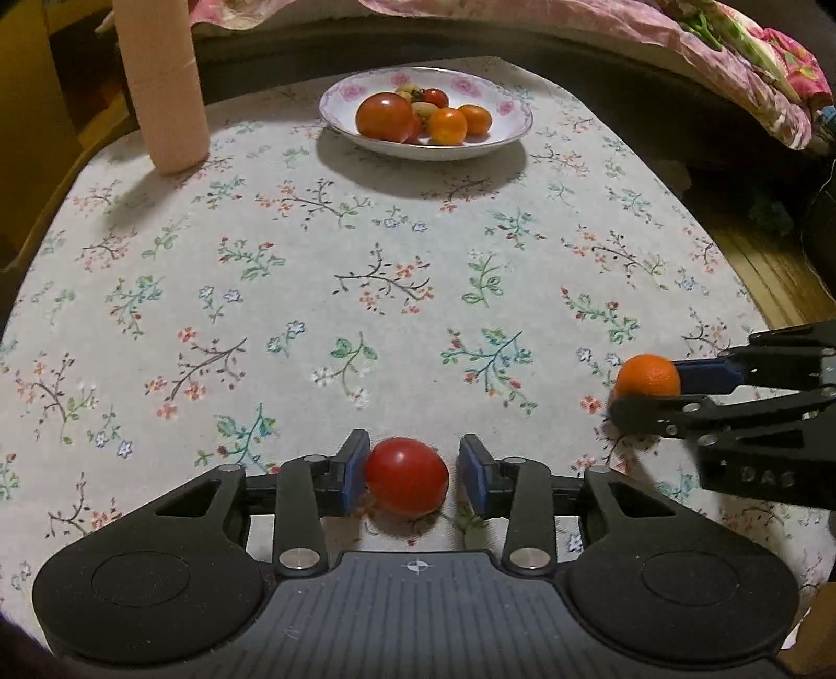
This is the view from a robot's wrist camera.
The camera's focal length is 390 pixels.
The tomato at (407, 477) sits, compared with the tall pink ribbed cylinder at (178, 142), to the right in the photo.
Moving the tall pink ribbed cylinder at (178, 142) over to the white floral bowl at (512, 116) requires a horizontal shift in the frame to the right.
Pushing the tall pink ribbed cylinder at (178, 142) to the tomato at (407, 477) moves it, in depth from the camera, closer
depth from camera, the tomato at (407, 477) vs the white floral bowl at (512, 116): closer
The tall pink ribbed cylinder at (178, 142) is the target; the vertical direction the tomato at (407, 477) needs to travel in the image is up.
